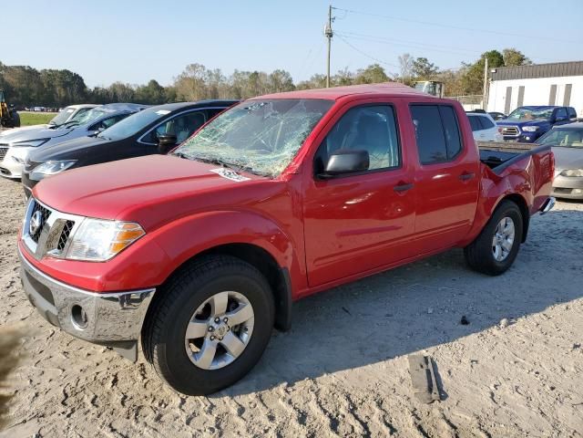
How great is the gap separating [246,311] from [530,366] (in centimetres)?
206

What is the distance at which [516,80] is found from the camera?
128 ft

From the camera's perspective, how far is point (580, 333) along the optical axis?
3770 mm

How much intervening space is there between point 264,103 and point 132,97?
2736 inches

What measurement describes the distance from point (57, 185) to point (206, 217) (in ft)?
3.84

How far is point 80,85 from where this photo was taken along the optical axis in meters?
67.9

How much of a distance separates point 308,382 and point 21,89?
241 feet

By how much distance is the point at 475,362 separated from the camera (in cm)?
332

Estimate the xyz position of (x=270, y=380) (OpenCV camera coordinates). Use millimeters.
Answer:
(-141, 1068, 3059)

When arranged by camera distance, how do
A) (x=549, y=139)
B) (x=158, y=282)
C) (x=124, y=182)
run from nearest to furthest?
(x=158, y=282)
(x=124, y=182)
(x=549, y=139)

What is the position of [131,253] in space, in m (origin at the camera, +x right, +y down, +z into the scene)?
(-0.85, 0.18, 2.46)

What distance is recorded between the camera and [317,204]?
10.6 feet

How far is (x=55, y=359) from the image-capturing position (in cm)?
325

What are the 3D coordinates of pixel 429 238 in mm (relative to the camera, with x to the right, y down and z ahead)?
(1236, 175, 4148)

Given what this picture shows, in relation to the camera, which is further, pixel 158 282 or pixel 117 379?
pixel 117 379

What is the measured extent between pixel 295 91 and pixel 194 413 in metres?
2.73

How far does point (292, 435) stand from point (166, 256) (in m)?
1.21

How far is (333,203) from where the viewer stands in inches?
130

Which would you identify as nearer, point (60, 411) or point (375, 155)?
point (60, 411)

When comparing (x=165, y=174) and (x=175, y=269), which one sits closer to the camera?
(x=175, y=269)

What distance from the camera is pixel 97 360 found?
10.6 ft

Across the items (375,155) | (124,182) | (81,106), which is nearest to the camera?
(124,182)

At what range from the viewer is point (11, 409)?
2729mm
